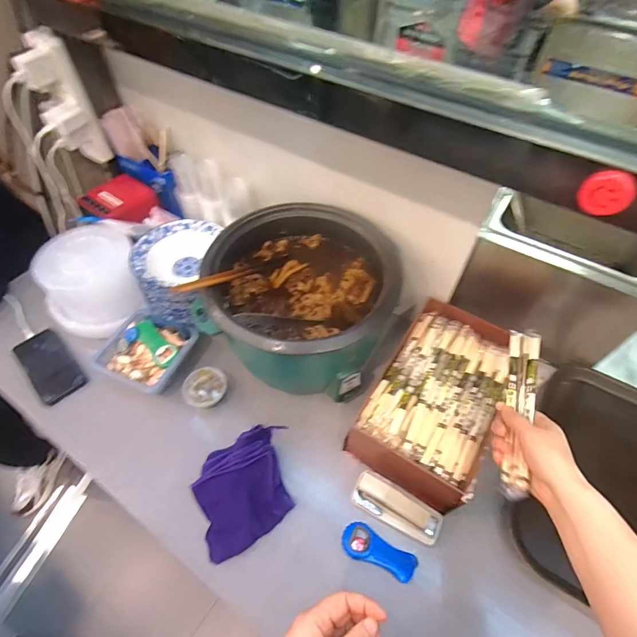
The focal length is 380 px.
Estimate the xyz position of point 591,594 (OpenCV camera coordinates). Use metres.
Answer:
(0.236, 0.238, 0.327)

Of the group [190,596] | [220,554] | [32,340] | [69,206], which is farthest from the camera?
[190,596]

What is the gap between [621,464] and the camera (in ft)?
1.903

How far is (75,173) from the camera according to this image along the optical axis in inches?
33.49

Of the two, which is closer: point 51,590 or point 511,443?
point 511,443

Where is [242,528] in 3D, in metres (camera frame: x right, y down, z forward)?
(-0.106, 0.290, 0.523)

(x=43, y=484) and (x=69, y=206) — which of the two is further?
(x=43, y=484)

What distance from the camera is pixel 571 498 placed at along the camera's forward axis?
363 mm

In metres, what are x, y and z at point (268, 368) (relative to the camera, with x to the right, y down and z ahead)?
(-0.077, 0.077, 0.589)

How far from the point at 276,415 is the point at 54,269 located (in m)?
0.482

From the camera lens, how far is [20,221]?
3.066ft

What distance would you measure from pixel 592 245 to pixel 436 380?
40.0 centimetres

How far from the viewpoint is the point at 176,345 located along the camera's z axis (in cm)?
66.0

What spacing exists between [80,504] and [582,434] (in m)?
1.420

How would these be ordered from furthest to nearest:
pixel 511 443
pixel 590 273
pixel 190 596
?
1. pixel 190 596
2. pixel 590 273
3. pixel 511 443

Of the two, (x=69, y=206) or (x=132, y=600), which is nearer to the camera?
(x=69, y=206)

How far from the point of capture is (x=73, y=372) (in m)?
0.656

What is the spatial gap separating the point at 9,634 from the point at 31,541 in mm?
223

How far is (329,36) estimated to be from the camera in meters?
0.493

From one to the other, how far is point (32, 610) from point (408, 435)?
4.167 feet

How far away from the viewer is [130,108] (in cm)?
75.0

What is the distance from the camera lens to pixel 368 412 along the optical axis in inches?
22.25

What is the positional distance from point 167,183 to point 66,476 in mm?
1057
